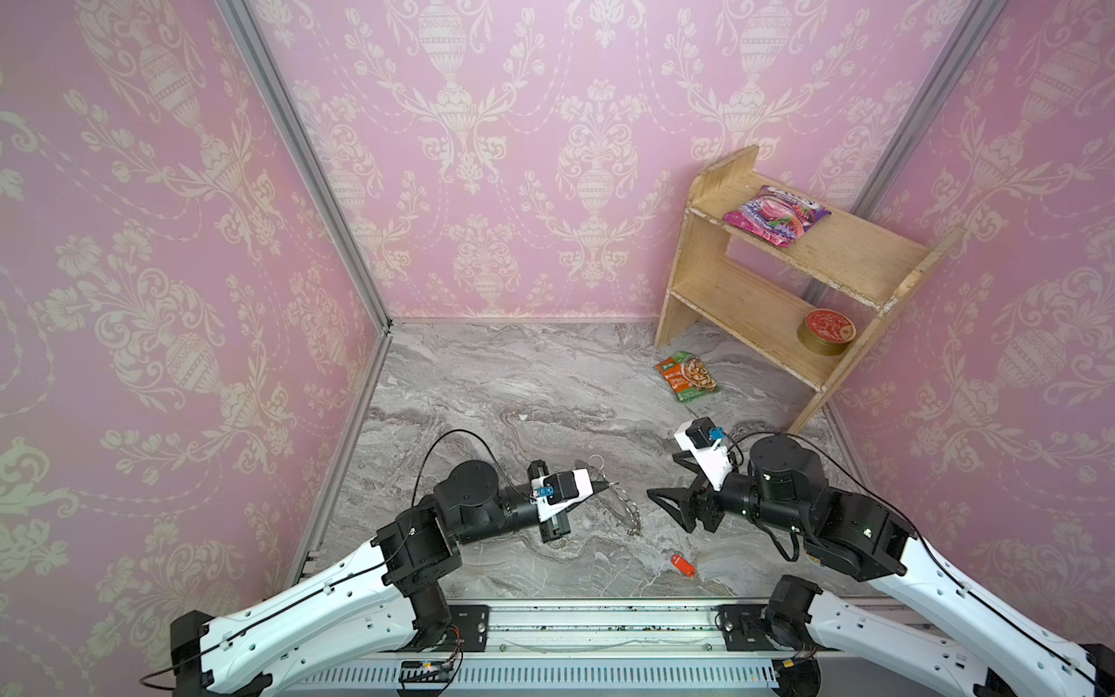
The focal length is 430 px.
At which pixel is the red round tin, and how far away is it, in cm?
(824, 333), 86.3 cm
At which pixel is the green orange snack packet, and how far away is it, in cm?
(685, 374), 110.3 cm
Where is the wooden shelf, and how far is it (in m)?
(795, 285), 1.188 m
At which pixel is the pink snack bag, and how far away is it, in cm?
(780, 217), 76.1 cm
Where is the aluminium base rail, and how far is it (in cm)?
(692, 637), 73.9 cm
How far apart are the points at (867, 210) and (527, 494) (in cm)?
97.6
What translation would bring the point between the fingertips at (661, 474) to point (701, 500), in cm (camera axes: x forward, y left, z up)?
-10.5, -2.8, -0.6
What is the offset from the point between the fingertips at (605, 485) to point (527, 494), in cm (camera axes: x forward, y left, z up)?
-5.4, 10.5, 0.4
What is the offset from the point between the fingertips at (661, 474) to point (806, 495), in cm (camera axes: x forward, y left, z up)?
-18.6, -12.0, 2.6
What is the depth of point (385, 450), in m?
0.976
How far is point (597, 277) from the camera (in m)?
1.157
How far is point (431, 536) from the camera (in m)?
0.510
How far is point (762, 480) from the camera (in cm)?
49.8
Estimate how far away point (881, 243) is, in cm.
76.5
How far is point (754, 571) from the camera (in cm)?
81.0
